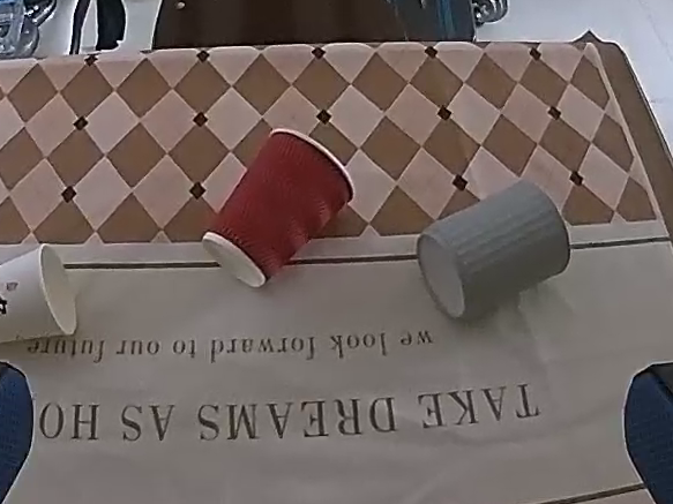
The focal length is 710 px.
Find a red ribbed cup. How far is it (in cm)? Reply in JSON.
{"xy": [279, 205], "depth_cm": 55.4}
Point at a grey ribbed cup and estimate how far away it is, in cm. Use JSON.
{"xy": [493, 248], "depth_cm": 52.9}
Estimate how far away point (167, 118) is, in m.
0.688
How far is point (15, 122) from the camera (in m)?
0.675
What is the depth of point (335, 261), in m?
0.605
